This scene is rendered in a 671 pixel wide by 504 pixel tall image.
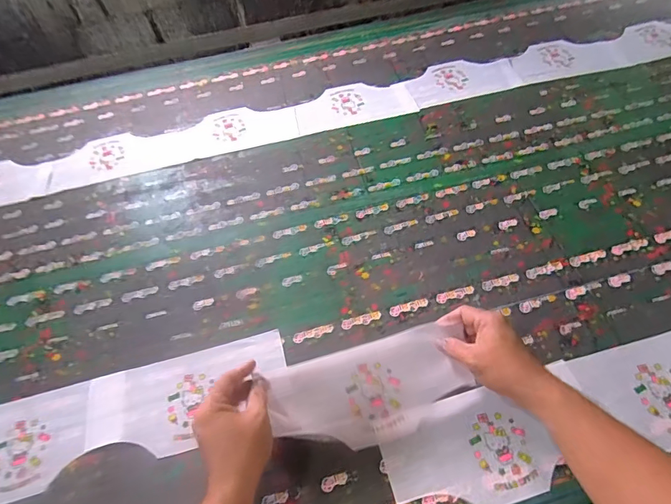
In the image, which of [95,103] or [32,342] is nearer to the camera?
[32,342]

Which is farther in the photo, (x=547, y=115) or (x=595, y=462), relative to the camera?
(x=547, y=115)

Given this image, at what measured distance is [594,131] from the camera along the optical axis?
83.7cm

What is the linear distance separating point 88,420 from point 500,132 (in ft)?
2.898

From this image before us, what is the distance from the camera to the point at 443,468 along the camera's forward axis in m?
0.525

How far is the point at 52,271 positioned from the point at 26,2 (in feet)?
4.036

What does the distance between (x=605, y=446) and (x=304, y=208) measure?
57.9cm

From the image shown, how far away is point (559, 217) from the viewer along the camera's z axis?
2.385 feet

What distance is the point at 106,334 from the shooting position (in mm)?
697

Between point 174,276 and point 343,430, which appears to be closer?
point 343,430

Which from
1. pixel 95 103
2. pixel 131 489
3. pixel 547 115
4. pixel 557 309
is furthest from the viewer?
pixel 95 103

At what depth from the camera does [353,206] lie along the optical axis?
2.576ft

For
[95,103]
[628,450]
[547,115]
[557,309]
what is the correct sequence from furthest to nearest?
1. [95,103]
2. [547,115]
3. [557,309]
4. [628,450]

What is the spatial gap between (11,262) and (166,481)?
0.527 m

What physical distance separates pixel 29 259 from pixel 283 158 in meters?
0.502

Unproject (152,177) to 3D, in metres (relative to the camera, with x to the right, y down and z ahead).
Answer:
(-0.375, -0.154, 0.889)

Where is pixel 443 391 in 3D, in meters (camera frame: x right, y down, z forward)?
(0.145, 0.186, 0.557)

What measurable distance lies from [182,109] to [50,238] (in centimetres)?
40.2

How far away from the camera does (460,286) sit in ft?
2.185

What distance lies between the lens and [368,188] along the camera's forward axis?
31.78 inches

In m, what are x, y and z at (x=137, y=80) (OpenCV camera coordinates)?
(-0.511, -0.444, 1.122)

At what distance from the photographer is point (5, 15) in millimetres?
1498

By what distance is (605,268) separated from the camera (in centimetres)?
65.9
